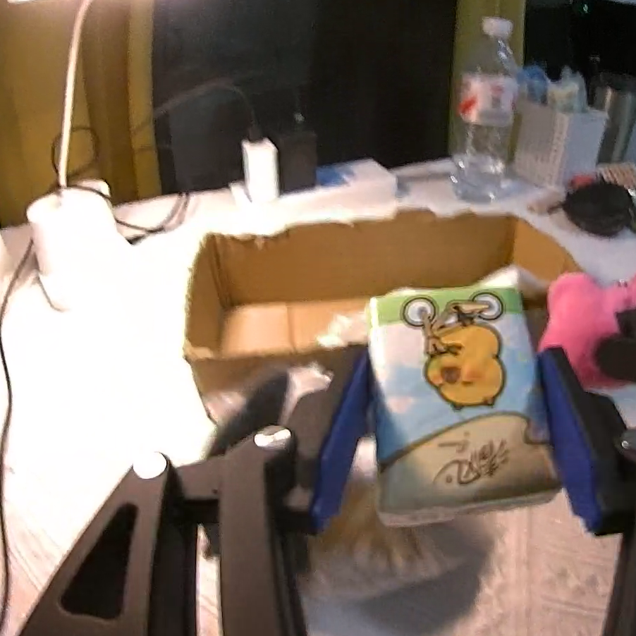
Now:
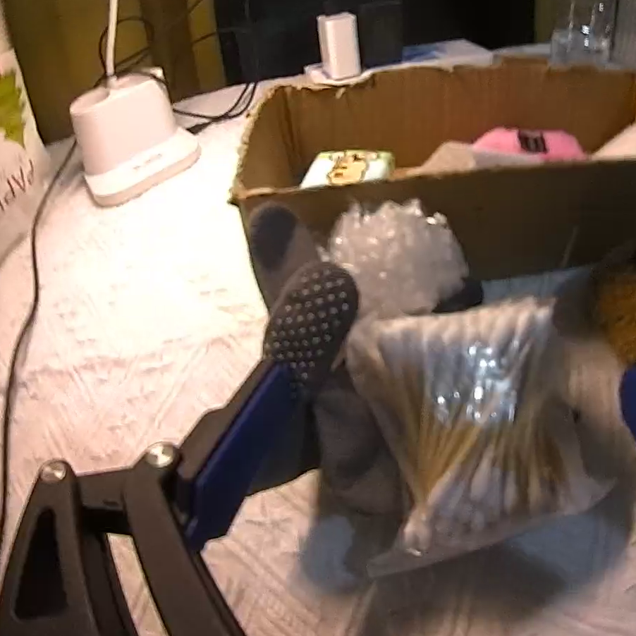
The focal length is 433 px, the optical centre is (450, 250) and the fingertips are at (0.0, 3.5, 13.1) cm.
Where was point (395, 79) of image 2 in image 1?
[306, 233]
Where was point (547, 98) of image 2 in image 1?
[431, 245]
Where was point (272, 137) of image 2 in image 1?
[208, 287]
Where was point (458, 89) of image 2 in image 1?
[358, 241]
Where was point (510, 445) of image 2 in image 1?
[377, 534]
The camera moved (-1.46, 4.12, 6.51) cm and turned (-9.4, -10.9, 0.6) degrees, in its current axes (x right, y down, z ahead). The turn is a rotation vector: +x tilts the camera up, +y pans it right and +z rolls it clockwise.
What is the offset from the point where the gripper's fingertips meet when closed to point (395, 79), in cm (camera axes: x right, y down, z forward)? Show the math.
Same point in image 1: (306, 233)
Lens distortion: too large to triangulate
Depth ≈ 25.3 cm
Right of the camera ≈ -3.4 cm
Down from the camera ≈ -10.6 cm
Offset = (right, down, depth) - fingertips = (-3.4, -10.6, 25.3) - (0.0, 3.5, 13.1) = (-3.4, -14.1, 12.2) cm
If I closed now, would that point be between the fingertips? no
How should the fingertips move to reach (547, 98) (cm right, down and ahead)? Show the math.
Same point in image 1: (431, 245)
Lens distortion: too large to triangulate
Depth ≈ 27.9 cm
Right of the camera ≈ 6.7 cm
Down from the camera ≈ -10.4 cm
Offset = (right, down, depth) - fingertips = (6.7, -10.4, 27.9) - (0.0, 3.5, 13.1) = (6.7, -13.9, 14.8) cm
If I closed now, would that point be between the fingertips? no
